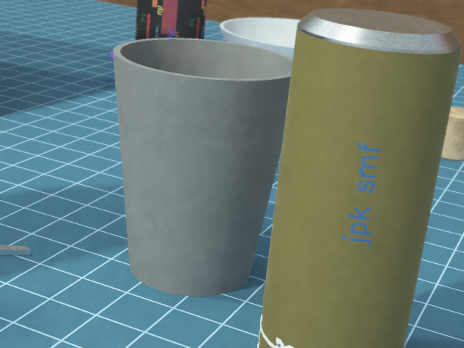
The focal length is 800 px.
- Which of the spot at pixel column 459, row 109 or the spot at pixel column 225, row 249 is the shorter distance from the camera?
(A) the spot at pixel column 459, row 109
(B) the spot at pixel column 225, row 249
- (B)
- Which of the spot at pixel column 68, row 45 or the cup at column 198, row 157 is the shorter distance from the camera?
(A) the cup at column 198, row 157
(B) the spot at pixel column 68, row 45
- (A)
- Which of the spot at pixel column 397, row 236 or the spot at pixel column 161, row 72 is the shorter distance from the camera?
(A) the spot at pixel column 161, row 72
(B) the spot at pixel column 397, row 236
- (B)
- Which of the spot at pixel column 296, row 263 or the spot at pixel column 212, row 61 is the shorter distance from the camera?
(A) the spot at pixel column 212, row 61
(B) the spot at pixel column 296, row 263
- (B)
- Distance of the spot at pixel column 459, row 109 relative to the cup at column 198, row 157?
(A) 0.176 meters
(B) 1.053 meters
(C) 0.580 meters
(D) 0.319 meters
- (D)
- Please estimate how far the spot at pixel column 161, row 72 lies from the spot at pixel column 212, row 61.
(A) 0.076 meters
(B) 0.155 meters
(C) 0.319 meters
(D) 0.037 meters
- (A)
